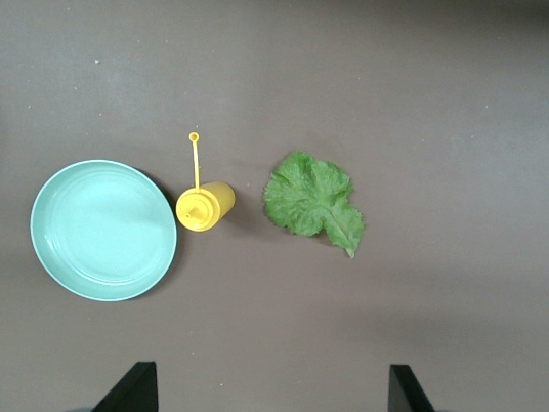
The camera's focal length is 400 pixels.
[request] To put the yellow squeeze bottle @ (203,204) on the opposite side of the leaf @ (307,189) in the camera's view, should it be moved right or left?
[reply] right
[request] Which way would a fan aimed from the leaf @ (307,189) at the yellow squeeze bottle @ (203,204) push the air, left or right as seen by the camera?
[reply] left
